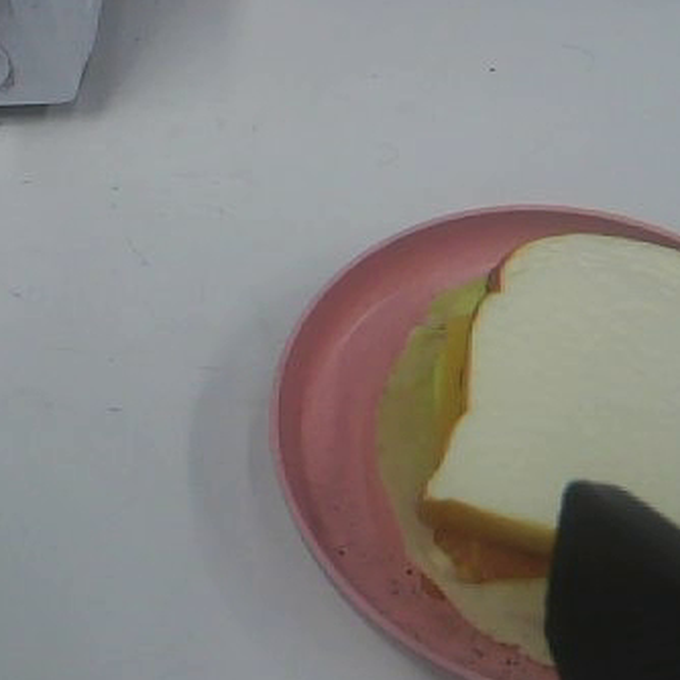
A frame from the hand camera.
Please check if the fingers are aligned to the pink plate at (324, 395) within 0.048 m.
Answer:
no
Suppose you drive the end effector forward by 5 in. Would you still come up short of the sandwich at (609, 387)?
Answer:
yes
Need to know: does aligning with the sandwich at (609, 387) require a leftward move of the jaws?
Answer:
no
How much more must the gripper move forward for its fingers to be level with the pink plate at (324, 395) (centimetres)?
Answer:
26.6
